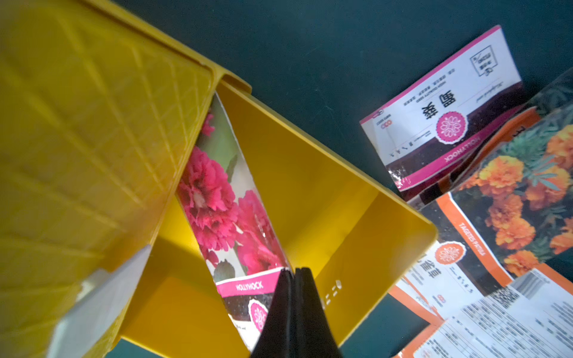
**Does the pink hollyhock seed bag at (229,217) or the marigold bag at (512,191) sit farther from the camera?**
The marigold bag.

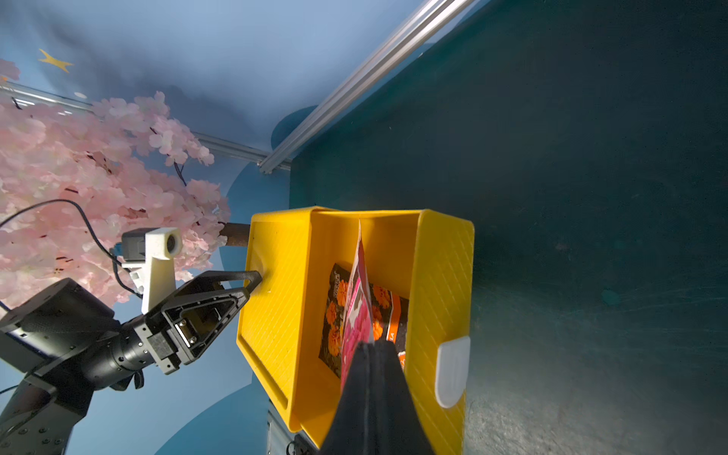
**Does the surface at (312,128) or the surface at (601,81) sit farther from the camera?**
The surface at (312,128).

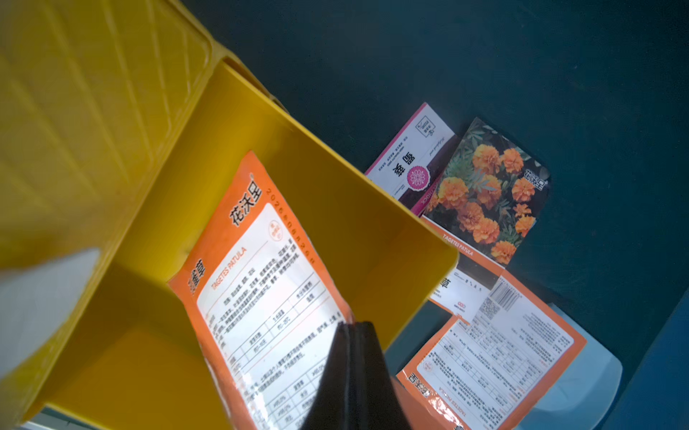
**Does the surface at (626,170) or the surface at (304,364) sit farther from the camera?**
The surface at (626,170).

